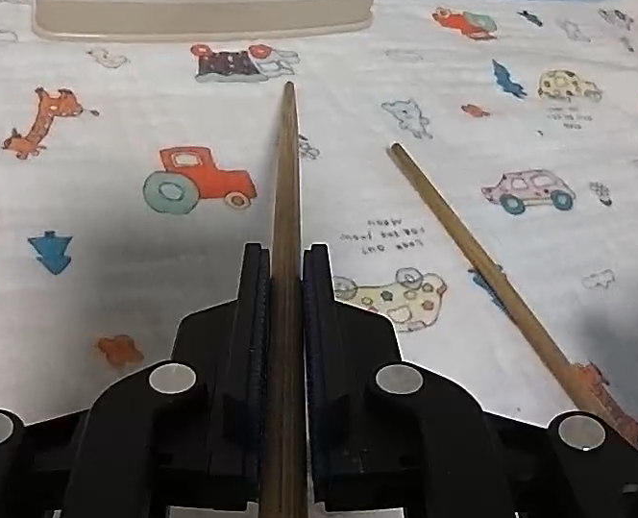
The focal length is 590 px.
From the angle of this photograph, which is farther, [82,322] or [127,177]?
[127,177]

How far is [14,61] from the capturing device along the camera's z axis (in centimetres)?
24.1

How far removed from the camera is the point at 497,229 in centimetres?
26.4

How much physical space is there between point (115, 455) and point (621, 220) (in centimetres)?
29.3

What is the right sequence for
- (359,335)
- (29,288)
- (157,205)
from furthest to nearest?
(157,205) > (29,288) > (359,335)

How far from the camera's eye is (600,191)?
299 mm

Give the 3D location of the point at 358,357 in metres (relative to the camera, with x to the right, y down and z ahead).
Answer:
(0.006, 0.016, 0.095)

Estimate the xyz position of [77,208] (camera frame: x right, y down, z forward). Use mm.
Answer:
(-92, -17, 214)

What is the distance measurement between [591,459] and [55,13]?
0.28 meters

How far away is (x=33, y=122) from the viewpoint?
227 millimetres

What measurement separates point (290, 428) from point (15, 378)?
0.404 feet

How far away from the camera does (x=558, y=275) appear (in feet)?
0.85

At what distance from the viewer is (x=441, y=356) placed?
0.727 feet

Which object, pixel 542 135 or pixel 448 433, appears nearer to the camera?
pixel 448 433

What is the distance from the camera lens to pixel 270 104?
271 mm

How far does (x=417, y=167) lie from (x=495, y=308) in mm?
75

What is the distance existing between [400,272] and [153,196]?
0.336 ft

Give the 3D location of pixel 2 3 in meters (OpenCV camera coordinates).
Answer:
(-0.169, -0.127, 0.259)

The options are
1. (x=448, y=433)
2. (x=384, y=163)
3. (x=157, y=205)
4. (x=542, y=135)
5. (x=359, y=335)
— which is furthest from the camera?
(x=542, y=135)

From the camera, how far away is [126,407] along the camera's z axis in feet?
0.26

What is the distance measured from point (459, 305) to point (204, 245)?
0.10 m

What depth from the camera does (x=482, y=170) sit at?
284mm

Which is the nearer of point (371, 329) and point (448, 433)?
point (448, 433)
